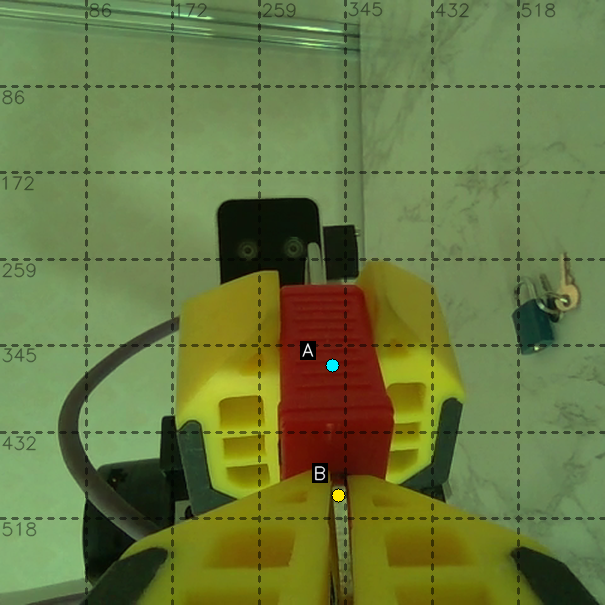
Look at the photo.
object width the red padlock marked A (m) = 0.019
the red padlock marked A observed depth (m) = 0.096
